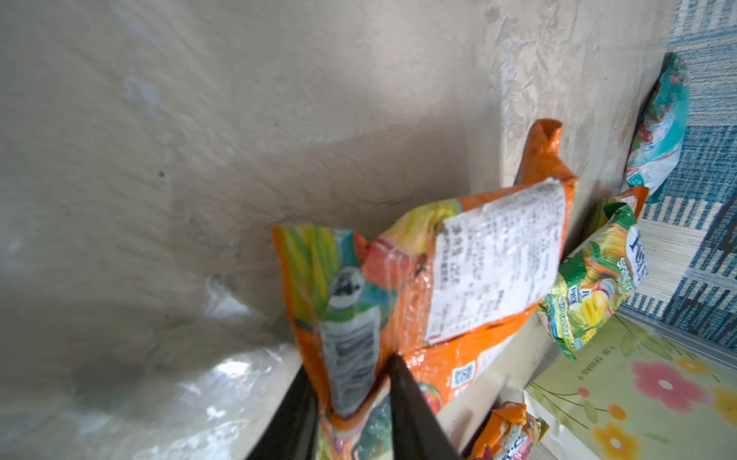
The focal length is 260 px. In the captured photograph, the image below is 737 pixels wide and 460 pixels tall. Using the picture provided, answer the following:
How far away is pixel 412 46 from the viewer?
92mm

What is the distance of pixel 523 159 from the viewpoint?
0.303ft

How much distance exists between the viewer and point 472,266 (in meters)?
0.076

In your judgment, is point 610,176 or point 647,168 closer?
point 610,176

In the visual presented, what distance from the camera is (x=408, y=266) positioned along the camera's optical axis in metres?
0.068

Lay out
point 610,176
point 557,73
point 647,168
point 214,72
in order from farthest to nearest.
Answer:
point 647,168, point 610,176, point 557,73, point 214,72

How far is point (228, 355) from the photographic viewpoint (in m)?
0.082

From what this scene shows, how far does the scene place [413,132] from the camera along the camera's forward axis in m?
0.104

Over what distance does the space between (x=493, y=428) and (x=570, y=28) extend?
355mm

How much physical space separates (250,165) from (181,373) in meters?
0.061

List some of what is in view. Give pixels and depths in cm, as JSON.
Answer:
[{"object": "orange packet", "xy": [459, 270], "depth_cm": 7.5}]

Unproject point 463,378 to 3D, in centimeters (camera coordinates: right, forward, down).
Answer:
(4.1, 9.9, 5.6)

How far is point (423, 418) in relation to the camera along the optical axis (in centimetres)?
6.6

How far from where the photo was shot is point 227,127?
66mm

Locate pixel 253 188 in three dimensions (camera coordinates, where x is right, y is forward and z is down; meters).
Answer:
(-0.029, 0.073, -0.009)

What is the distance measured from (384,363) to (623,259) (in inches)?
13.46

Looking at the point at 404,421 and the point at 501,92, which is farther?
the point at 501,92

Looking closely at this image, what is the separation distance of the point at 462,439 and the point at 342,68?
0.338 meters
